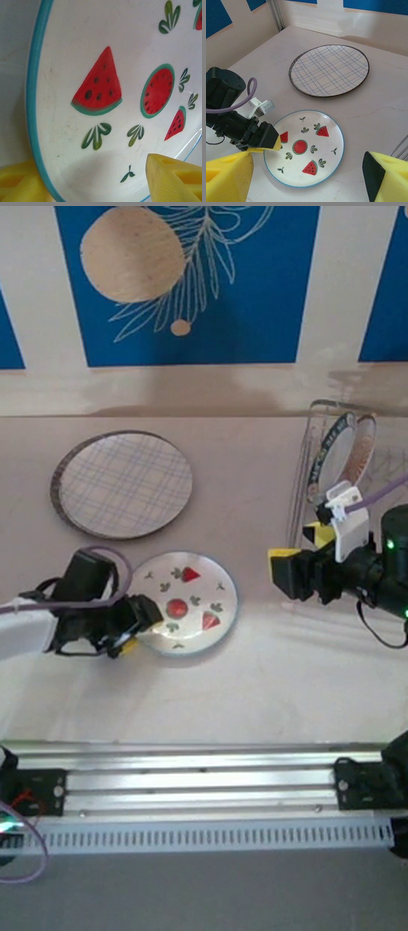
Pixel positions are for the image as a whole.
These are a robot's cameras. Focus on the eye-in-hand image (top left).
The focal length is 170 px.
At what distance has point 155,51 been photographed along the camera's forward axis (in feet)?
0.343

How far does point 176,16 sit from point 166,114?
7.7 cm

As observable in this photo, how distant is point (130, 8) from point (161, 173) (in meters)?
0.079

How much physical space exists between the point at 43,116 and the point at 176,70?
0.105 m

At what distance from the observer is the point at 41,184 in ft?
0.234

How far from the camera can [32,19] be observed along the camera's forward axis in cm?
6.1

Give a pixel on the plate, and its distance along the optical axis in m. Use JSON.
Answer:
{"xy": [90, 51], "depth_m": 0.074}

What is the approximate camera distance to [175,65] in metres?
0.125

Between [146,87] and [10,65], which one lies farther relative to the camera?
[146,87]

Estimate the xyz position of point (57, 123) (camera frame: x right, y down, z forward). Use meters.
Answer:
(-0.020, 0.010, 0.076)

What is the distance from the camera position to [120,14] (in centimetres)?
7.7

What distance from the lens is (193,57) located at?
137mm

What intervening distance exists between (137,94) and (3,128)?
77 millimetres

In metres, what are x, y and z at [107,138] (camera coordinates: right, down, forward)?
(0.004, 0.023, 0.104)

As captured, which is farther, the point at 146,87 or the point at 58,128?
the point at 146,87

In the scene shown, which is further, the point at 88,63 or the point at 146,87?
the point at 146,87

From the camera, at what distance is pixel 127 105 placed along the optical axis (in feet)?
0.346

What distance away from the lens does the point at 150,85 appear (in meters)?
0.114
